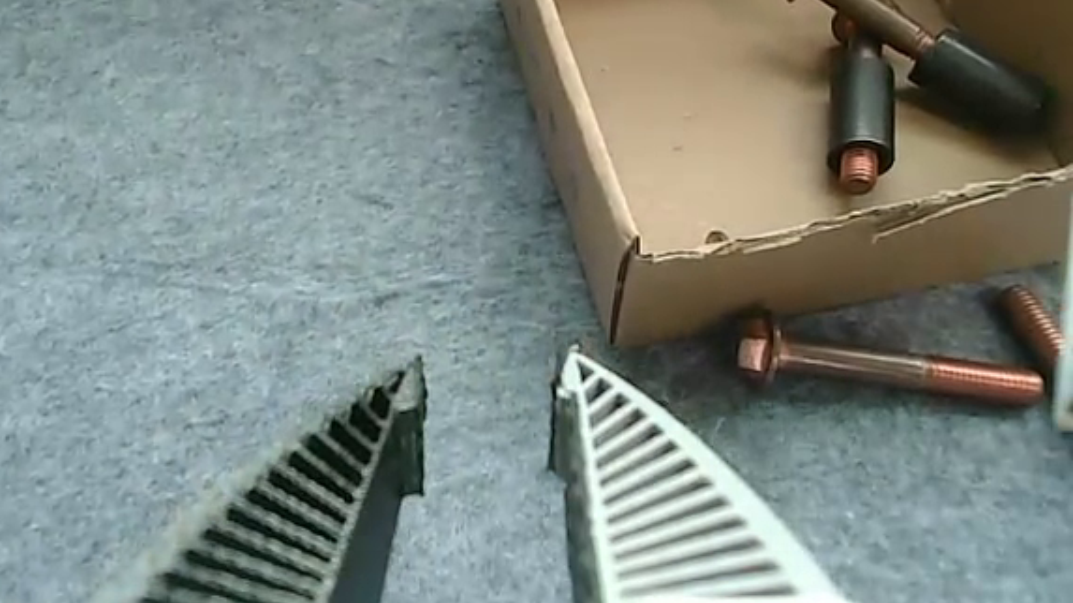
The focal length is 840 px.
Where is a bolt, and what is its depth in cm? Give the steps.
Position in the image: (766, 354)
Opposite edges: (741, 342), (1024, 406)
Apparent size = sqrt((1024 - 741)^2 + (406 - 342)^2) = 290 px
True size ≈ 7.1 cm
Depth = focal length * true size / apparent size = 840 * 7.1 / 290 = 20.6 cm
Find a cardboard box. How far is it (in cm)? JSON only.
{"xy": [675, 73], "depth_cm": 28.0}
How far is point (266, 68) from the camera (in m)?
0.30
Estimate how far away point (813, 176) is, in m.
0.25
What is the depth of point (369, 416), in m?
0.12
